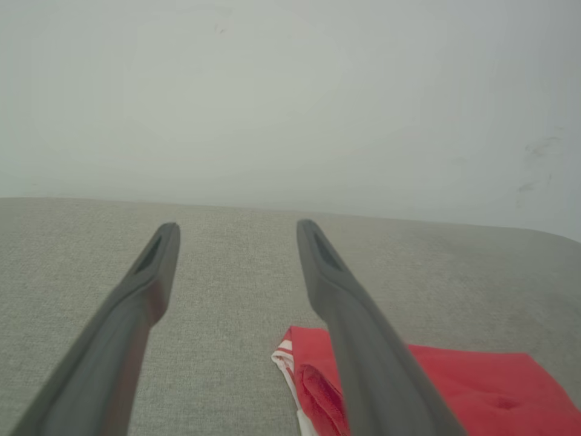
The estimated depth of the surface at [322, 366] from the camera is 0.22m.
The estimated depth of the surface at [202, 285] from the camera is 0.30m.
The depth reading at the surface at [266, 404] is 0.22m.
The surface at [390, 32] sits 0.54m from the camera.
